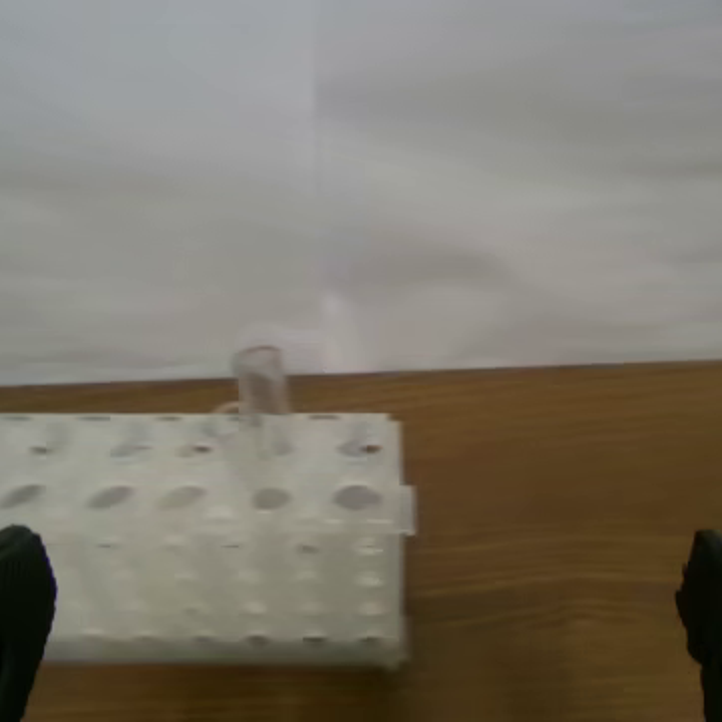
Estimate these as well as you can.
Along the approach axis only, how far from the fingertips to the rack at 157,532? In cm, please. about 10.4 cm
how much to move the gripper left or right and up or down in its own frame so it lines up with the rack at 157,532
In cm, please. 7.6 cm left, 8.9 cm down
